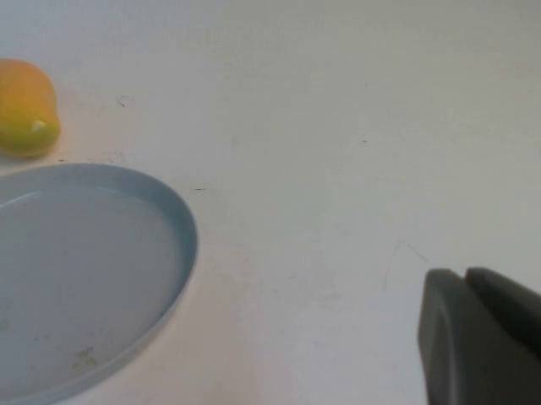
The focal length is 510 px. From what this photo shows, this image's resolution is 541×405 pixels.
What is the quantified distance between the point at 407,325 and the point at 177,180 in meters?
0.177

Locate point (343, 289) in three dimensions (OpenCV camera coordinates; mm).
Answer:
(44, 45, 281)

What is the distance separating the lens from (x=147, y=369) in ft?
0.789

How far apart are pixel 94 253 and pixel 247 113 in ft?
0.600

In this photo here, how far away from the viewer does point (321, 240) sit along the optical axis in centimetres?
31.0

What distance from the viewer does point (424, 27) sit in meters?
0.563

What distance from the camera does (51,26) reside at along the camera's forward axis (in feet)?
1.774

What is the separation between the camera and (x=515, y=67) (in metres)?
0.496

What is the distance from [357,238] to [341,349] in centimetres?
8.2

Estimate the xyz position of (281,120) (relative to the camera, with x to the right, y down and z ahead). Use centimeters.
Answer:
(1.4, -7.2, 41.3)

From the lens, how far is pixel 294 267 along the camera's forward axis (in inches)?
11.50

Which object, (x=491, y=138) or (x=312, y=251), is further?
(x=491, y=138)

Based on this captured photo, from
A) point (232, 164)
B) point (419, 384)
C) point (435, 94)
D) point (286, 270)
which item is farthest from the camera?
point (435, 94)

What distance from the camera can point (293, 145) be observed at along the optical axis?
0.386 m

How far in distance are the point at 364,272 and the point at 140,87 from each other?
269 millimetres

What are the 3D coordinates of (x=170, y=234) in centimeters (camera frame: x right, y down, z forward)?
(-5.5, 1.6, 30.1)

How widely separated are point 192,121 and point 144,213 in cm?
12.0

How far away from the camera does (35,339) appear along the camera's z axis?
249 mm

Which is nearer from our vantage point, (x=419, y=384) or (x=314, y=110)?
(x=419, y=384)

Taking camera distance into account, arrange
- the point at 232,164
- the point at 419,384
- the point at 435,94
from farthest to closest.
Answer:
the point at 435,94, the point at 232,164, the point at 419,384

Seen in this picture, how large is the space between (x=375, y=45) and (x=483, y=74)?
0.109 meters

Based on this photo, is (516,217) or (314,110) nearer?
(516,217)

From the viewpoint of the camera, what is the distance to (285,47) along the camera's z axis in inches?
20.31
